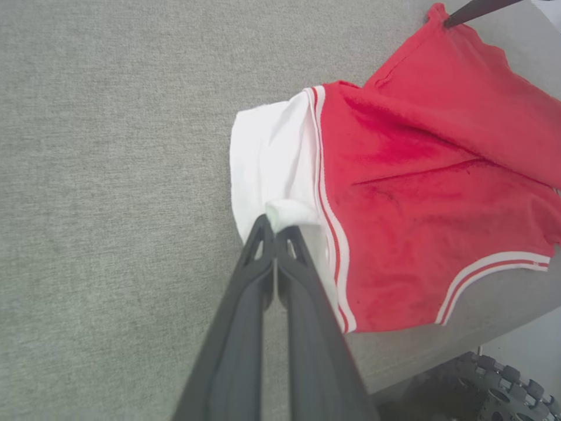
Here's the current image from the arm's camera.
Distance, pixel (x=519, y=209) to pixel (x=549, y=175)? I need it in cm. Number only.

6.1

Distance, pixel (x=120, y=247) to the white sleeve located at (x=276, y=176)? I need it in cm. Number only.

9.9

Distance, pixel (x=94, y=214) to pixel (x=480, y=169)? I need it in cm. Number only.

30.6

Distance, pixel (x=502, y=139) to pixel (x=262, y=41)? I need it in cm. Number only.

24.1

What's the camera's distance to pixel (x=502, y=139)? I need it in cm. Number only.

26.3

